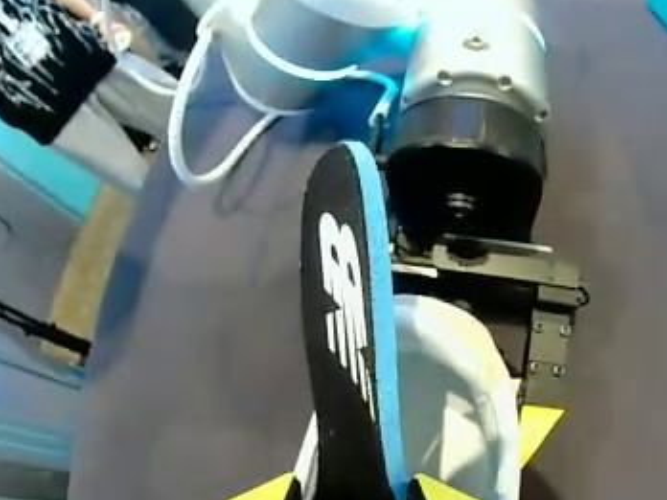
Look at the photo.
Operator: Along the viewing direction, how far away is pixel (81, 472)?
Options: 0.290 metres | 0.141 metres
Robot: 0.290 metres
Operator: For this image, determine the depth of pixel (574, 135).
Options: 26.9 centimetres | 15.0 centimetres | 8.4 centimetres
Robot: 26.9 centimetres
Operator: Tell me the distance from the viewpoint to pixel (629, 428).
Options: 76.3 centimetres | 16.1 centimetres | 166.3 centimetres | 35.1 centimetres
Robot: 16.1 centimetres
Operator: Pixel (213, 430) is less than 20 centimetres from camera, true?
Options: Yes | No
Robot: No
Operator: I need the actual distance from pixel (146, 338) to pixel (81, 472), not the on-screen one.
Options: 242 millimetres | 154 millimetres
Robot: 154 millimetres
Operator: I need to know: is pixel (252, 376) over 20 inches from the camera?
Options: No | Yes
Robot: No
